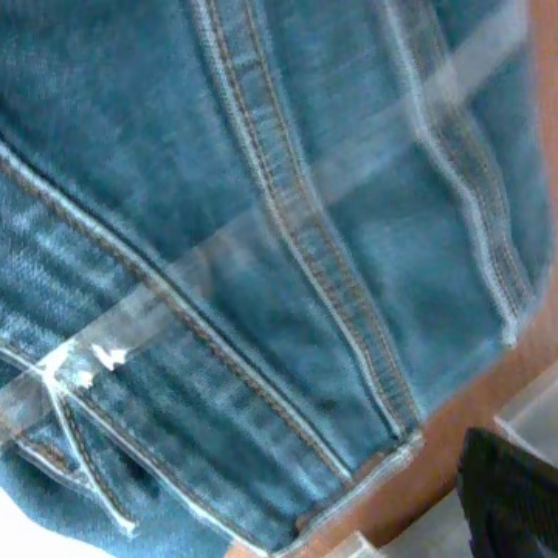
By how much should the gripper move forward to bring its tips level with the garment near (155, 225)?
3.4 centimeters or so.
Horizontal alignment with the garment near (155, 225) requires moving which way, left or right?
Left for the garment near (155, 225).
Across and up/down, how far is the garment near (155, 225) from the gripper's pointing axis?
The gripper should go 1.2 centimeters to the left and 3.4 centimeters up.
